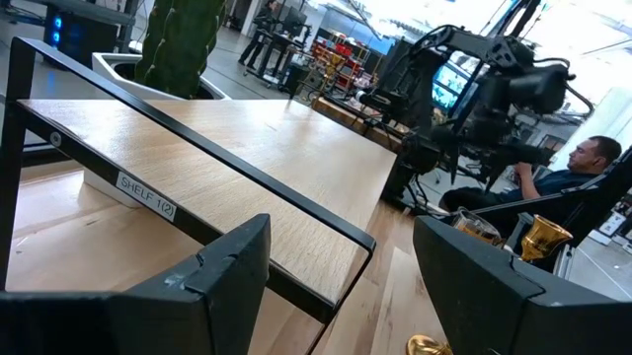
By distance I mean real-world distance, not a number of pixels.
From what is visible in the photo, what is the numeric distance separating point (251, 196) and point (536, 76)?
53.9 centimetres

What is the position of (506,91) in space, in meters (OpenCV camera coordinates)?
(0.325, -0.154, 0.550)

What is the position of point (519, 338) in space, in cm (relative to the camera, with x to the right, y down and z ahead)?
(3.8, 3.0, 6.0)

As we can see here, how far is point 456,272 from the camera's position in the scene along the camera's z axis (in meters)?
0.081

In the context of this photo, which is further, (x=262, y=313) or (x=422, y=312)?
(x=422, y=312)

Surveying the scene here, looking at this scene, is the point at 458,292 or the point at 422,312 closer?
the point at 458,292

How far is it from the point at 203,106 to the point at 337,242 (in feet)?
0.657

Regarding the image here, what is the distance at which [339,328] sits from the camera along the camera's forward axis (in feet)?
1.087

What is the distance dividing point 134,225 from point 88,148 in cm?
19.5

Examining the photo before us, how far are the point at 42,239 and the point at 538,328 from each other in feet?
1.167

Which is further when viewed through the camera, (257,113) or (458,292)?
(257,113)

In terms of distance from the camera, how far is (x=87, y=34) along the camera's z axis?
2060 mm

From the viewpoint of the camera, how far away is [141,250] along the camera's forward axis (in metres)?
0.311

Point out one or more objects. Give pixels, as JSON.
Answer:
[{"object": "person", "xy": [592, 162]}]

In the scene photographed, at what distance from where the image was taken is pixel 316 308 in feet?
0.465

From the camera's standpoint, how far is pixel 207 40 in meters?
0.328

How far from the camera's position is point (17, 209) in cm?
28.9

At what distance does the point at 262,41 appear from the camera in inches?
121.40
